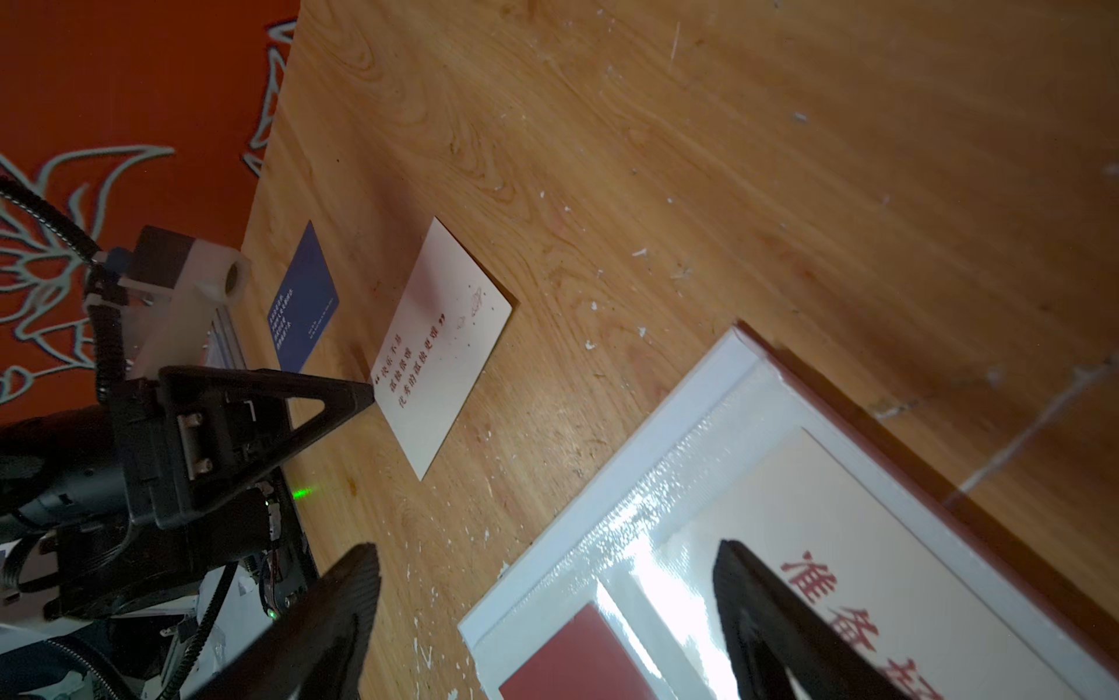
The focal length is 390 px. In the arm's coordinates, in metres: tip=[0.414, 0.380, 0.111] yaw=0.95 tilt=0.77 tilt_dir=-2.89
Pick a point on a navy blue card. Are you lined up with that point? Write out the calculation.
Navy blue card: pixel (305, 304)
Spot straight below the gripper: (674, 473)
Gap right in the picture ~ -0.372 m
Gap up in the picture ~ 0.085 m
Picture right, in the arm's axes = (cos(yaw), sin(yaw)) = (cos(0.95), sin(0.95)) = (0.582, 0.813)
Picture up, in the arm's axes = (-sin(yaw), cos(yaw)) = (-0.813, 0.582)
Move = gap right * picture right + gap up * picture up = -0.372 * (0.582, 0.813) + 0.085 * (-0.813, 0.582) = (-0.286, -0.253) m
Goal = tip + move = (0.414, 0.380) + (-0.286, -0.253) = (0.128, 0.127) m
Length of the move = sqrt((-0.286)**2 + (-0.253)**2) = 0.382 m
Lined up (within 0.02 m)? 0.382 >= 0.02, so no
